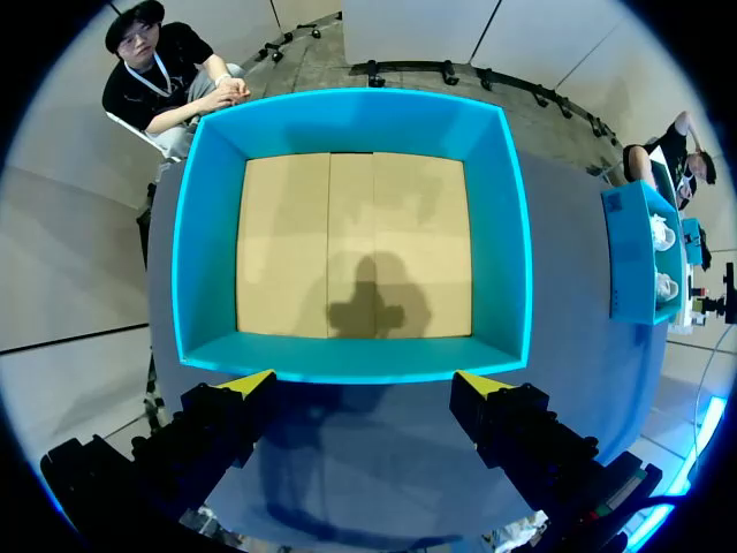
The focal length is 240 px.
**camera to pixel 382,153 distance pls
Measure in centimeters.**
33.8 centimeters

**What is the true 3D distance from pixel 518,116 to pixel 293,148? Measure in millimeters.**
1694 millimeters

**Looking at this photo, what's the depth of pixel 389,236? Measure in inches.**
13.4 inches

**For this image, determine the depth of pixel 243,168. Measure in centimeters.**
32.9 centimeters

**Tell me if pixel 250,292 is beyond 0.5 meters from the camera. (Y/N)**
N

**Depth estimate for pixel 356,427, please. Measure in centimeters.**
34.3 centimeters

